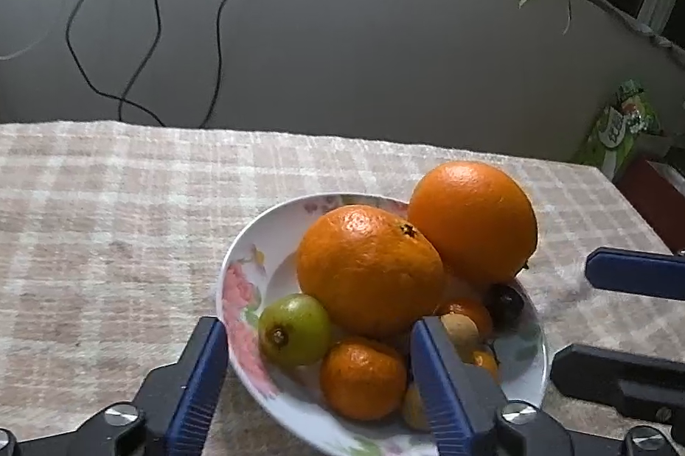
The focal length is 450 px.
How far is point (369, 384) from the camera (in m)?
0.18
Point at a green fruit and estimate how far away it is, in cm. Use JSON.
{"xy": [293, 327], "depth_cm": 18.7}
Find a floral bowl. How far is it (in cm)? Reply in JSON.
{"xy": [256, 274], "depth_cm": 22.8}
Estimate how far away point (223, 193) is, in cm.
30.9
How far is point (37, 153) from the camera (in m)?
0.29
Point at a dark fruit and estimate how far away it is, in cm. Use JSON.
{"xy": [503, 300], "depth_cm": 22.6}
